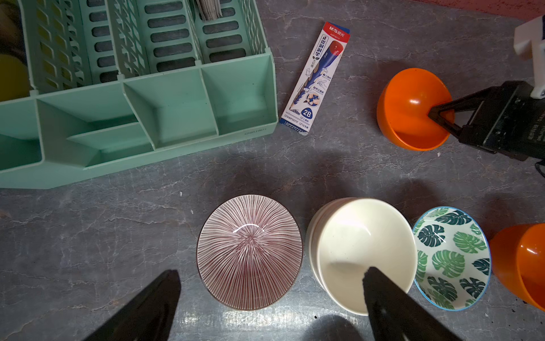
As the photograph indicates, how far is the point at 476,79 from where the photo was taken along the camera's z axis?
0.358 meters

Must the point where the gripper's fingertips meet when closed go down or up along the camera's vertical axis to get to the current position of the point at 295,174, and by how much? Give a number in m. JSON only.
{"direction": "up", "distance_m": 0.043}

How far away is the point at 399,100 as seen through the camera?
309 millimetres

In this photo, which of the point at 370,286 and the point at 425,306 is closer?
the point at 370,286

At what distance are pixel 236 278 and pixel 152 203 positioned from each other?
0.152 meters

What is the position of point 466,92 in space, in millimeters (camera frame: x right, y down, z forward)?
(361, -132, 352)

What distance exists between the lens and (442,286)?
267 millimetres

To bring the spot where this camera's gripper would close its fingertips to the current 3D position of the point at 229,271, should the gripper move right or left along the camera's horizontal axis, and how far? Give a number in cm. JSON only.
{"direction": "left", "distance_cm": 5.0}

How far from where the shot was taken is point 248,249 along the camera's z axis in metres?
0.248

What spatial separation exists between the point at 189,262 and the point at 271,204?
0.481 ft

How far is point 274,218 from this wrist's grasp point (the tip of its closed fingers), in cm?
14.6

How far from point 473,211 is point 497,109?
0.195 meters

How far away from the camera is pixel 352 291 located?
223 millimetres

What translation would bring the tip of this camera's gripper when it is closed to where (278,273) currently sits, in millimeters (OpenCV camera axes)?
(10, 65, 131)

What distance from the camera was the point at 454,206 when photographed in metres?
0.320

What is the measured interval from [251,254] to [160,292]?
17.6 cm

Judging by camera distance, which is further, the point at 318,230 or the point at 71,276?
the point at 71,276

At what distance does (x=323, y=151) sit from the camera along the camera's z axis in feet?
1.005

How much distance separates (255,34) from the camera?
0.829 ft

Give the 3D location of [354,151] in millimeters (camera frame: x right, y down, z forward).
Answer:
(137, -26, 312)

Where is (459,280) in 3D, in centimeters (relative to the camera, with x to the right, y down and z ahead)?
(26.3, 14.5, 26.6)

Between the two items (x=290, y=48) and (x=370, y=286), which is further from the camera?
(x=290, y=48)

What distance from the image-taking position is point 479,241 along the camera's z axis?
0.850 ft

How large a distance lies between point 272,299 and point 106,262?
225 millimetres

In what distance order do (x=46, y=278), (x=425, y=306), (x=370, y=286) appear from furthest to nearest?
(x=425, y=306) → (x=46, y=278) → (x=370, y=286)

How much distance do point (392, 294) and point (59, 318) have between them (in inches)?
14.76

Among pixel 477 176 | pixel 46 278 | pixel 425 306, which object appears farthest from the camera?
pixel 477 176
